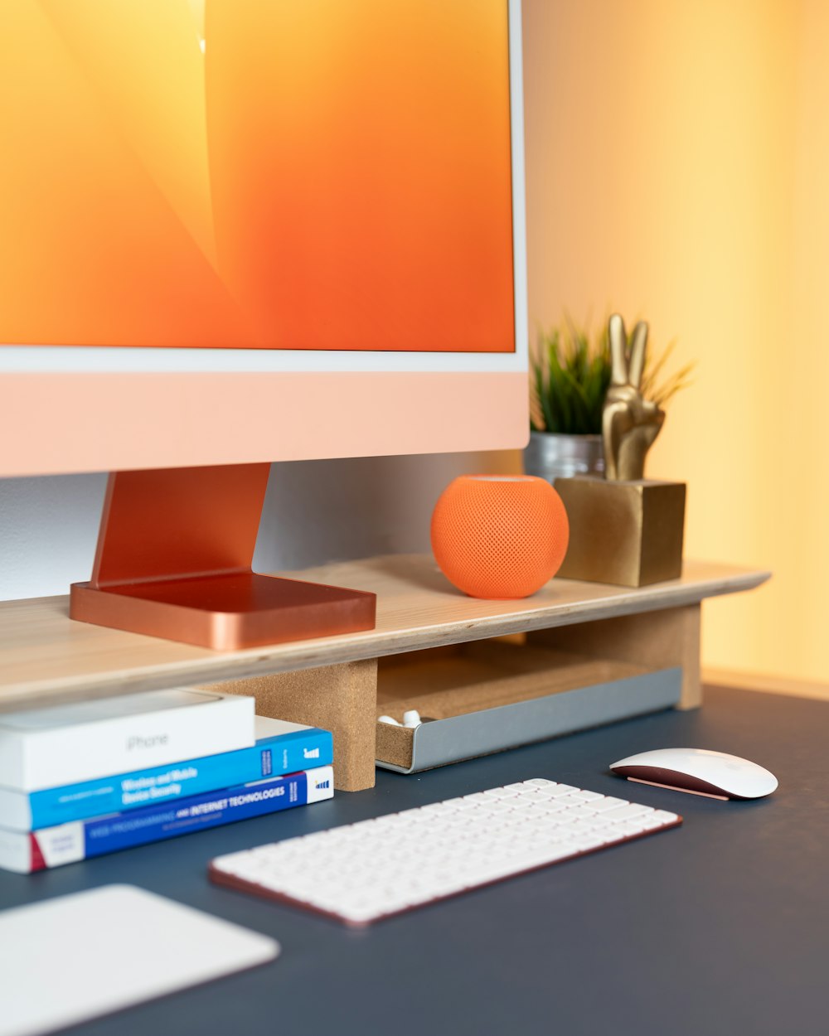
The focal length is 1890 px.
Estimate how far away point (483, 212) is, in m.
1.293
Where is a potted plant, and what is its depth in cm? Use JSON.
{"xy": [580, 399], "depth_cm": 152.1}
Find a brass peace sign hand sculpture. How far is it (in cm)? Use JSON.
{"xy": [627, 406], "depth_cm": 141.2}
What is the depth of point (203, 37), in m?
1.118
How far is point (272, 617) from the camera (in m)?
1.107
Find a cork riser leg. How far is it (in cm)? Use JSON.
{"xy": [326, 711], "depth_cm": 118.2}
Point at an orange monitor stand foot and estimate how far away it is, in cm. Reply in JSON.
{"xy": [202, 566], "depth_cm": 123.9}
